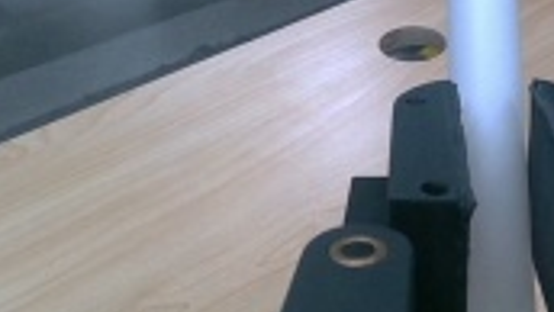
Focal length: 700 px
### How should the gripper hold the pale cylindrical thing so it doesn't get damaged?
Gently, with even pressure from both sides

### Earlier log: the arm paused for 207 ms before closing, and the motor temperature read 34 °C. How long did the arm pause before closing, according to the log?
207 ms

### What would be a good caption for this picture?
A robot gripper works above a table with a wood-grain surface.

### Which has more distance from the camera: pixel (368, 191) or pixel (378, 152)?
pixel (378, 152)

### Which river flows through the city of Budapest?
The Danube flows through Budapest.

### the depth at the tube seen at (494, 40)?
10.2 centimeters

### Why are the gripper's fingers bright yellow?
They aren't yellow; the gripper's fingers are black or very dark.

